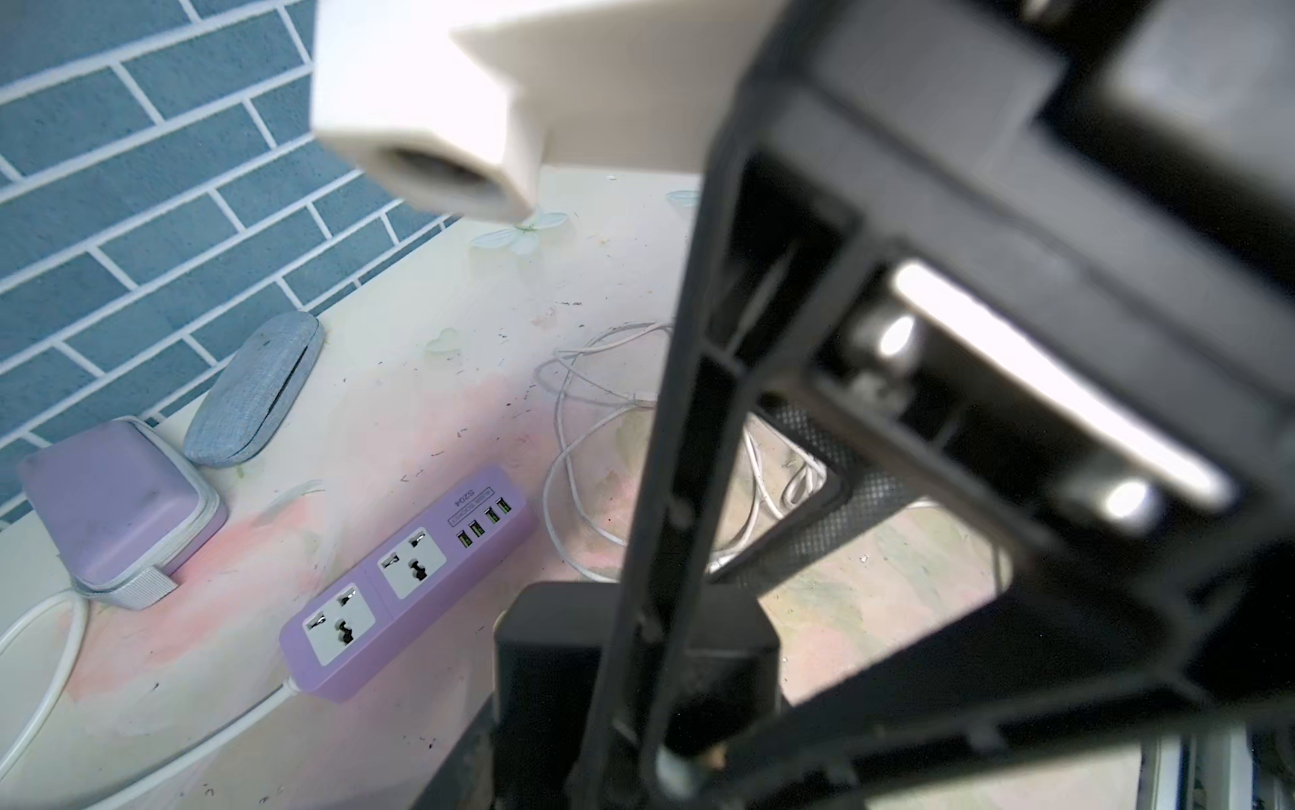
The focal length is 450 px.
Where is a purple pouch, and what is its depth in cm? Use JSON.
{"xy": [128, 507], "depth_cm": 30.6}
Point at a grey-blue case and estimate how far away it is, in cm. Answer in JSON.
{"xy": [240, 414], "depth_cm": 36.2}
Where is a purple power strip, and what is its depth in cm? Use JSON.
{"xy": [393, 595], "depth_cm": 27.2}
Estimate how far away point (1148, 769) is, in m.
0.230
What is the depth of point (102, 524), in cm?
29.7
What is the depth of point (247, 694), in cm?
27.3
